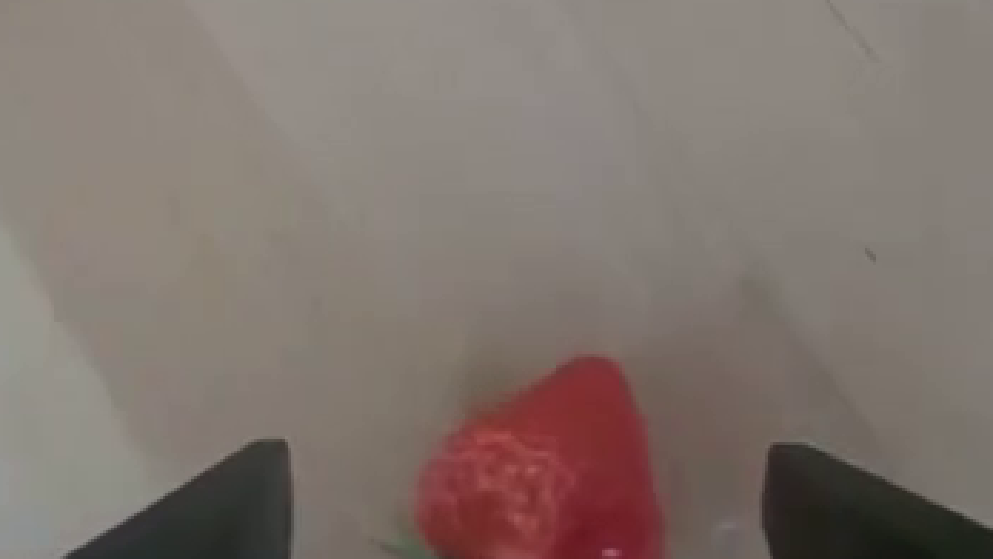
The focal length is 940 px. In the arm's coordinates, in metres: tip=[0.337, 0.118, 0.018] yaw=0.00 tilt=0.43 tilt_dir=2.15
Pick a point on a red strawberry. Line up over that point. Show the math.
Red strawberry: at (537, 509)
Where the gripper would land: (561, 495)
Offset right in the image ≈ -0.002 m
Offset up in the image ≈ -0.002 m
Image right, in the arm's axes = (cos(yaw), sin(yaw)) = (cos(0.00), sin(0.00)) = (1.000, 0.000)
Image up, in the arm's axes = (-sin(yaw), cos(yaw)) = (0.000, 1.000)
Move = offset right × image right + offset up × image up = -0.002 × (1.000, 0.000) + (-0.002) × (0.000, 1.000) = (-0.002, -0.002) m
Goal = tip + move = (0.337, 0.118) + (-0.002, -0.002) = (0.335, 0.116) m
Length of the move = √((-0.002)² + (-0.002)²) = 0.003 m
Lined up before moving (within 0.02 m)? 0.003 < 0.02, so yes
